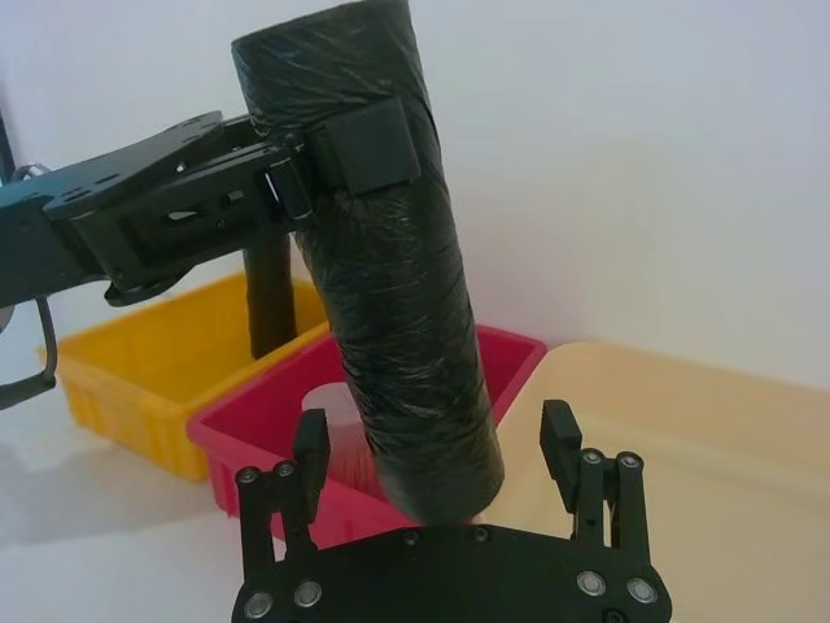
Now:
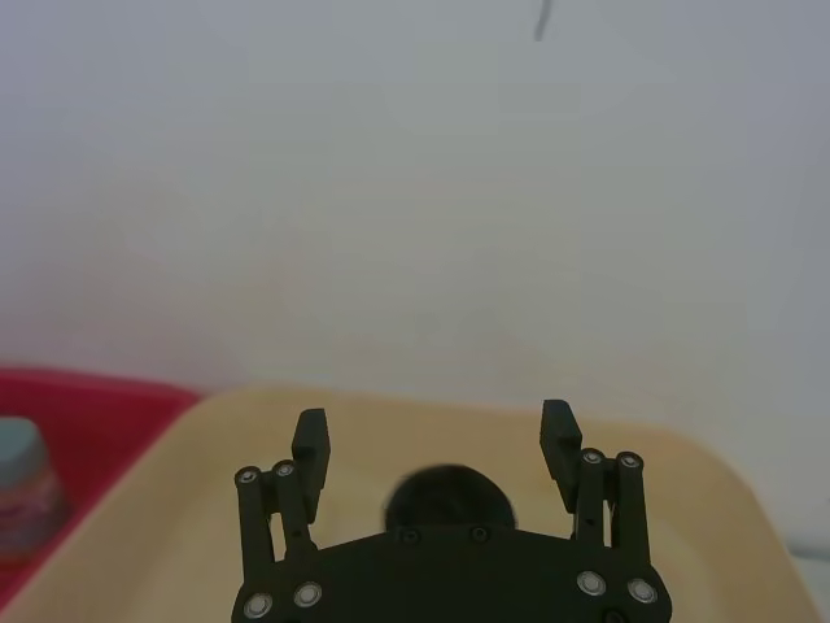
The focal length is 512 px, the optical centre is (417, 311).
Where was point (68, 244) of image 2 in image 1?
[469, 212]
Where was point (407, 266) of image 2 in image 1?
[787, 251]
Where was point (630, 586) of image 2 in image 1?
on the gripper
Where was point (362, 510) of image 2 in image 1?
[689, 471]
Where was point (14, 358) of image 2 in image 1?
hidden
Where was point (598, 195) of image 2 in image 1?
out of view
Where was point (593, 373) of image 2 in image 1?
out of view
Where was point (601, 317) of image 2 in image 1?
out of view
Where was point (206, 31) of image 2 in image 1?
[660, 48]
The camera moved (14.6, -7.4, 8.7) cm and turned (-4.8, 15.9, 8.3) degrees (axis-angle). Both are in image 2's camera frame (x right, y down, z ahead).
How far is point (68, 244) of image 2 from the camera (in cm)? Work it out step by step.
Same point in image 1: (469, 212)
Lens distortion: small
Without the rotation = (469, 212) rotated by (4.8, -15.9, -8.3) degrees = (307, 169)
Shift in x = 307 - 68 = 239 px
Pixels from centre = 307 - 417 = -110 px
Depth = (focal length · move right - pixels from centre · move ahead) / shift = (512 · 14.6 - (-110) · 8.7) / 239 = (7475.2 - (-957)) / 239 = 8432.2 / 239 = 35.3 cm
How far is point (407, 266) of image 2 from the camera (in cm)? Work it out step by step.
Same point in image 1: (787, 251)
Lens distortion: small
Without the rotation = (787, 251) rotated by (4.8, -15.9, -8.3) degrees = (594, 181)
Shift in x = 594 - 407 = 187 px
Pixels from centre = 594 - 417 = 177 px
Depth = (focal length · move right - pixels from centre · move ahead) / shift = (512 · 14.6 - 177 · 8.7) / 187 = (7475.2 - 1539.9) / 187 = 5935.3 / 187 = 31.7 cm
